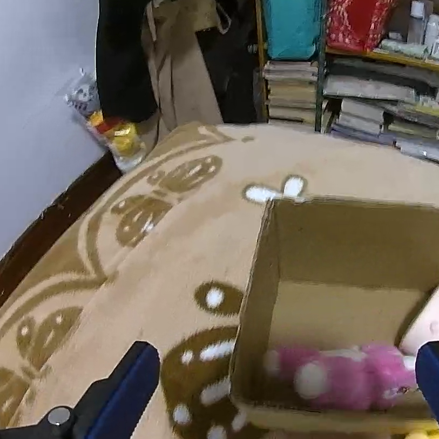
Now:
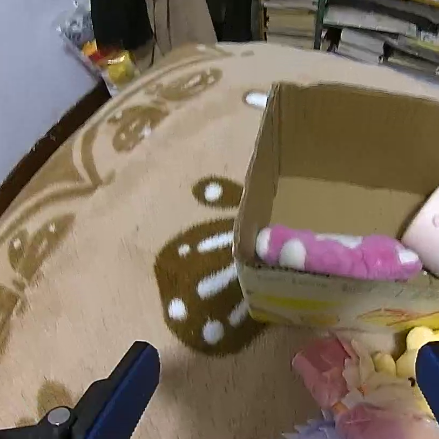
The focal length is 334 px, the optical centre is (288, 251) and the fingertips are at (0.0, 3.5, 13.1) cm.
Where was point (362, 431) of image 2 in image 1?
out of view
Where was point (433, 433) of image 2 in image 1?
out of view
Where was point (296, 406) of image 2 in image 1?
out of view
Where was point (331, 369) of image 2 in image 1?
out of view
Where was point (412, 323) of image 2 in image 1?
[409, 426]
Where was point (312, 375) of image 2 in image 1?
out of view
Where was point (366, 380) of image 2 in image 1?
out of view
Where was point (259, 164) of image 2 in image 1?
[256, 283]
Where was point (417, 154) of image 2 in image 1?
[416, 254]
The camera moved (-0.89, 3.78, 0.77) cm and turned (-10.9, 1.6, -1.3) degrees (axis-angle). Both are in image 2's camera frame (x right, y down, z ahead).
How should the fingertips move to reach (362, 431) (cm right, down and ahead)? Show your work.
Match in image 1: out of view, so can't triangulate
Depth ≈ 16.6 cm
Right of the camera ≈ 4.2 cm
Down from the camera ≈ 10.2 cm
Offset = (right, down, depth) − fingertips = (4.2, 10.2, 16.6) − (0.0, 3.5, 13.1) = (4.2, 6.7, 3.5) cm
Between the fingers? no
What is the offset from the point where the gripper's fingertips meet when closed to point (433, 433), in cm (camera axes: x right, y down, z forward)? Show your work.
Match in image 1: out of view, so can't triangulate
Depth ≈ 16.0 cm
Right of the camera ≈ 8.5 cm
Down from the camera ≈ 10.6 cm
Offset = (right, down, depth) − fingertips = (8.5, 10.6, 16.0) − (0.0, 3.5, 13.1) = (8.5, 7.1, 2.9) cm
Between the fingers? no
